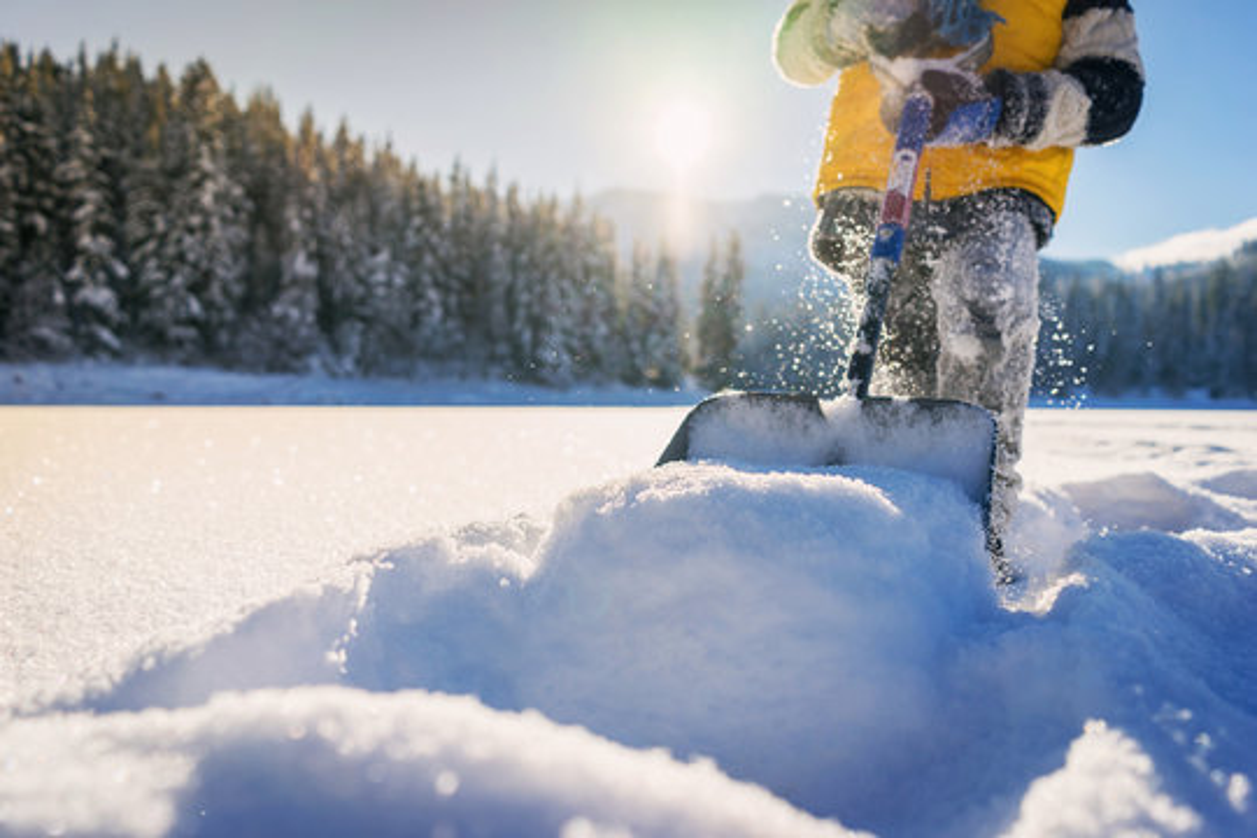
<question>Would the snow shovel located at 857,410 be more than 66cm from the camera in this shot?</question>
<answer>Yes</answer>
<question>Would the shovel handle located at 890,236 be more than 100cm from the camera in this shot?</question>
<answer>Yes</answer>
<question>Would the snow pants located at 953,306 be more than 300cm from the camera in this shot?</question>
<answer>No</answer>
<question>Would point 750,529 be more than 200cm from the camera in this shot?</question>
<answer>No</answer>
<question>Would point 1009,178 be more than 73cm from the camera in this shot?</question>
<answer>Yes</answer>
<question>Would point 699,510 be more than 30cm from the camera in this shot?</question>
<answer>Yes</answer>
